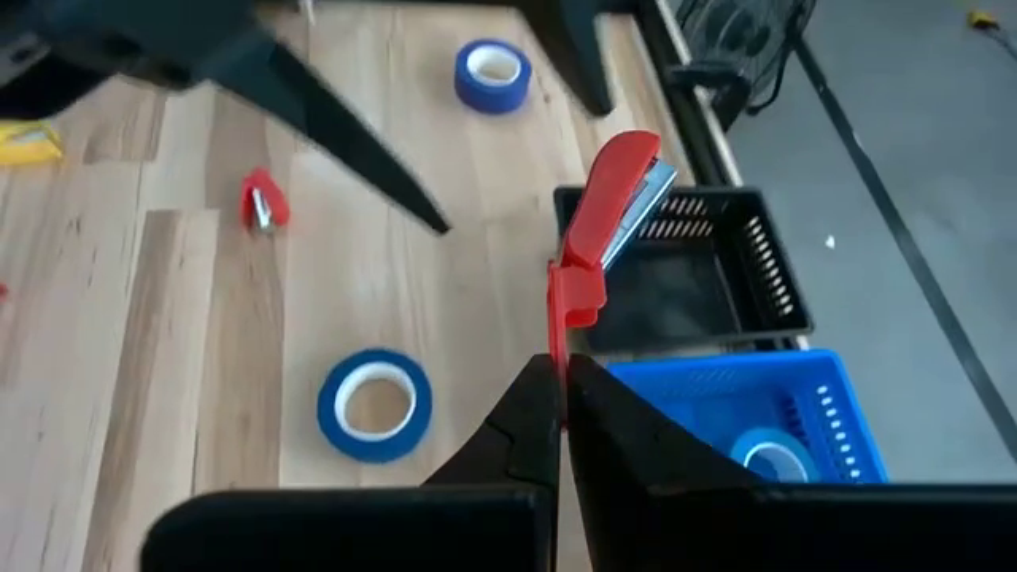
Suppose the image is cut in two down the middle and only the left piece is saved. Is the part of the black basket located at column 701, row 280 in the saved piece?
no
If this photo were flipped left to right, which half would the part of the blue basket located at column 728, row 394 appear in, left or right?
left
